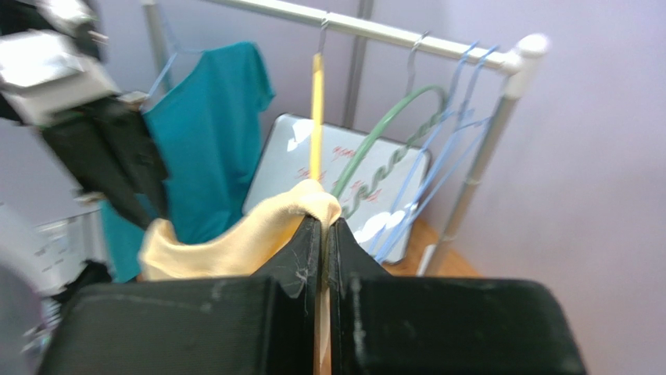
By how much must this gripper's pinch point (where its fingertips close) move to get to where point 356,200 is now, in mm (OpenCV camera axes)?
(67, 20, 683)

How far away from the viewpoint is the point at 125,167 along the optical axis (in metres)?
0.267

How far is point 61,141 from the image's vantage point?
0.240 m

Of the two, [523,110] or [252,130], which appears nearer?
[523,110]

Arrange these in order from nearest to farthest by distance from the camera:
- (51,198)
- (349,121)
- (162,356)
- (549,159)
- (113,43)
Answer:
(162,356) → (549,159) → (113,43) → (51,198) → (349,121)

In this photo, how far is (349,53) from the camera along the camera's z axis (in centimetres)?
96.7

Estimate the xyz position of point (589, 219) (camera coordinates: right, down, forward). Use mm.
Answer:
(448, 60, 573)

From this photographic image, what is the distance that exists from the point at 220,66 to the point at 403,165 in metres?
0.479

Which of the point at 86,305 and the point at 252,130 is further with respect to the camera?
the point at 252,130

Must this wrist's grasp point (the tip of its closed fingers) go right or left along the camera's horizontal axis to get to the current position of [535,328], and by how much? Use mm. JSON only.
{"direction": "right", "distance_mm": 20}

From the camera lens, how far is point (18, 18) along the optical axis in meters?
0.209

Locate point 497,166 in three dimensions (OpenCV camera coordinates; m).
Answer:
(0.351, -0.040, 0.699)

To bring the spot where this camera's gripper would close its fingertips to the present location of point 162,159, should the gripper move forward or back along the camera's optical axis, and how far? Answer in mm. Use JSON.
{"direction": "forward", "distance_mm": 154}

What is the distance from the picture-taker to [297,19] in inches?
16.28

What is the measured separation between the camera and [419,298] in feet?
0.110

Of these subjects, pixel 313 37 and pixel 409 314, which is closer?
pixel 409 314

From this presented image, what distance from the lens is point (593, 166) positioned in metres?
0.548

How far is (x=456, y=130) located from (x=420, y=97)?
133 mm

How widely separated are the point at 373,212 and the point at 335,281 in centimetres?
75.4

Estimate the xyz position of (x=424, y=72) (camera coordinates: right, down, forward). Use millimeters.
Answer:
(229, -270, 802)

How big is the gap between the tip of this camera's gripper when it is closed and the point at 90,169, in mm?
214

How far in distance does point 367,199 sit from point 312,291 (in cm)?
76.5

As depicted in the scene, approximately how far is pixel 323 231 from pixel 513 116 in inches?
25.35

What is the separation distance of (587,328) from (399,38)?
64.1cm

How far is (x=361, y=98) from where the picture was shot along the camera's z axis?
104.1 centimetres

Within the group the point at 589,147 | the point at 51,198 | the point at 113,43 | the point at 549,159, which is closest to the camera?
the point at 589,147

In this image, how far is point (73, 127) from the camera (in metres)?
0.242
